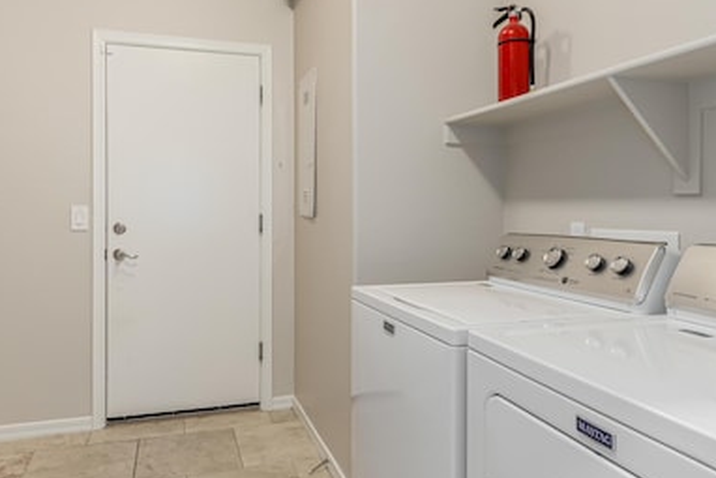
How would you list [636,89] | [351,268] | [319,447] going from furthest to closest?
[319,447], [351,268], [636,89]

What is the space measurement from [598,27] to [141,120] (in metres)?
2.22

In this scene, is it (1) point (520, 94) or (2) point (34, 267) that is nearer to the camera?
(1) point (520, 94)

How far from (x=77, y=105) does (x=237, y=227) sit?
103 cm

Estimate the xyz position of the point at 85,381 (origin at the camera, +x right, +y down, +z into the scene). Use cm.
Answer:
(-141, 73, 277)

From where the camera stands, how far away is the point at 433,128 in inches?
79.3

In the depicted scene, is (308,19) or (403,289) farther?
(308,19)

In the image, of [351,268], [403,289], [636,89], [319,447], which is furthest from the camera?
[319,447]

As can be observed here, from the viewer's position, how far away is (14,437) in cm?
266

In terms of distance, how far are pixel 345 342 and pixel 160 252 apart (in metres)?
1.27

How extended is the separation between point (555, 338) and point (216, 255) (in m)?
2.23

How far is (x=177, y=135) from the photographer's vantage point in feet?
9.25

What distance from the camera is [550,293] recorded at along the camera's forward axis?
1546 millimetres

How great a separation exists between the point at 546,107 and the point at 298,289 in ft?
5.71

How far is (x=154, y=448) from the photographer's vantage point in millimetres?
2554

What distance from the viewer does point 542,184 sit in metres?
1.90

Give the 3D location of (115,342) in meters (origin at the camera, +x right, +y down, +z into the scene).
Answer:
(-1.27, 0.53, 2.80)

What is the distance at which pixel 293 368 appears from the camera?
121 inches

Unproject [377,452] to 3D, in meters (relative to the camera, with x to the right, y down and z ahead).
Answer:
(0.05, 0.57, 1.48)

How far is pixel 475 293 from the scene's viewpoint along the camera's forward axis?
1588 mm

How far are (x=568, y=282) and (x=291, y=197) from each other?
6.06ft

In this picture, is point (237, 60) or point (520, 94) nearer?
point (520, 94)

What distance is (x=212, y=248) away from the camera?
9.60 feet
